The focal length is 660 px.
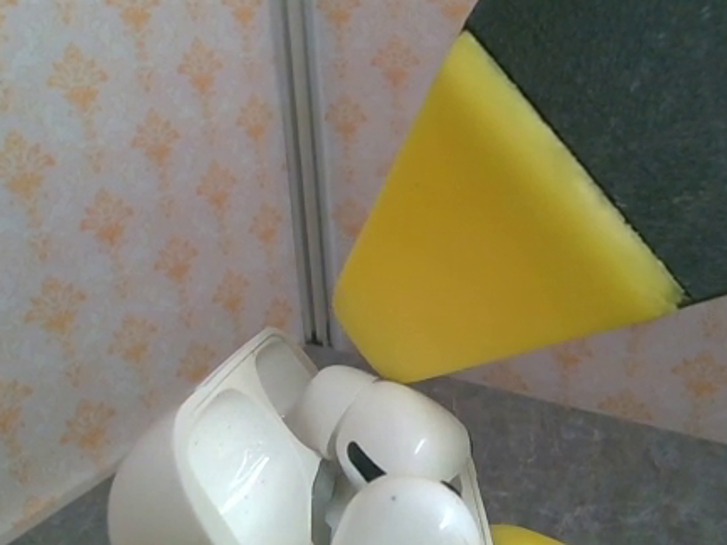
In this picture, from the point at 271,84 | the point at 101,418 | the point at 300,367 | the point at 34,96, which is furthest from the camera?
the point at 271,84

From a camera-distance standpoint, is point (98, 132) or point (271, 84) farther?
point (271, 84)

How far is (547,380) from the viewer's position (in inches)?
29.97

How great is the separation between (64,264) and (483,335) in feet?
1.96

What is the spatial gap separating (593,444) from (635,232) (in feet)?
2.01

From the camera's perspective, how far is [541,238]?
0.07m

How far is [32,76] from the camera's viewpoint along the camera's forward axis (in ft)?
1.83

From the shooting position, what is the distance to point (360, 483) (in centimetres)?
7.4

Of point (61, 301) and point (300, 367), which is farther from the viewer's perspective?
point (61, 301)

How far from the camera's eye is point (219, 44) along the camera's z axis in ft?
2.36

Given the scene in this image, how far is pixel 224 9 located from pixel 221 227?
230 mm

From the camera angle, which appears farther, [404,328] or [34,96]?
[34,96]

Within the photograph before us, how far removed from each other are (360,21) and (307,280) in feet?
1.06

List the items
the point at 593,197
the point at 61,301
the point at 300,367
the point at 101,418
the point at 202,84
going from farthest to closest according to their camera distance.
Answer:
the point at 202,84, the point at 101,418, the point at 61,301, the point at 300,367, the point at 593,197

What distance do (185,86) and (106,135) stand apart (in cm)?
10.7

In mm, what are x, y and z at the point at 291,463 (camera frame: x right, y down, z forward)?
(-8, 21, 73)

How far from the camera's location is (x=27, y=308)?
576 millimetres

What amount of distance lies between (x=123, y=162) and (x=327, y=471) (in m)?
0.62

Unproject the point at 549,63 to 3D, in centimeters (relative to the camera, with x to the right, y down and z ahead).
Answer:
(1.8, -2.0, 6.5)

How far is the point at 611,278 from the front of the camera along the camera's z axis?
0.06 meters

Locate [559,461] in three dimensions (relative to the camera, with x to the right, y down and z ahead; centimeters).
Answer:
(18.2, 17.5, 59.5)

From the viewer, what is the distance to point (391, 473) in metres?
0.07

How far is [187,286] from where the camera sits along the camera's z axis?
72.5cm
